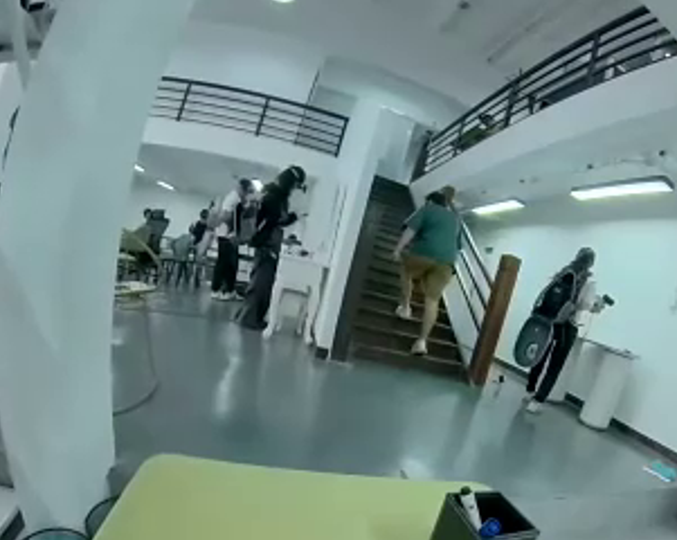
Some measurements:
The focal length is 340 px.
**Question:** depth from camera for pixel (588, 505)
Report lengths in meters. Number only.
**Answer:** 1.02

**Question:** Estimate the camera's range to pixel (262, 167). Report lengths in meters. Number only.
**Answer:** 6.03

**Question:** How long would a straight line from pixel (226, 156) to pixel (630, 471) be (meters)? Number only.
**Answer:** 6.56

